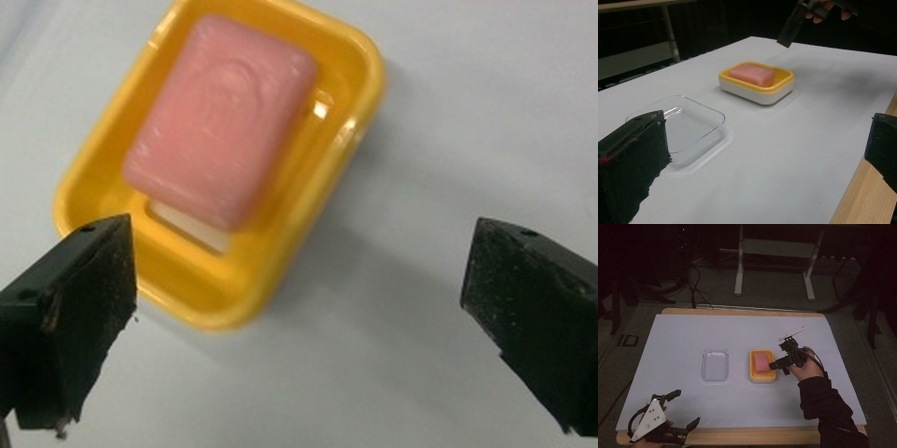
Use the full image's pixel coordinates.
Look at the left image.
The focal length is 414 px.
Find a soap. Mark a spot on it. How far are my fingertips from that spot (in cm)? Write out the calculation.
Where the fingertips would meet: pixel (290, 244), depth ~ 11.2 cm
Soap: pixel (223, 135), depth ~ 15.3 cm
Ahead = object depth - fingertip depth = 15.3 - 11.2 = 4.1 cm
Right of the fingertips ~ -2.2 cm
Down from the fingertips ~ -3.8 cm
Total distance = sqrt(ahead**2 + right**2 + down**2) = sqrt(4.1**2 + (-2.2)**2 + (-3.8)**2) = 6.0 cm
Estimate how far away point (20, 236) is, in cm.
20.2
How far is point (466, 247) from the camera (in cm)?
18.0
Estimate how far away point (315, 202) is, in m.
0.15
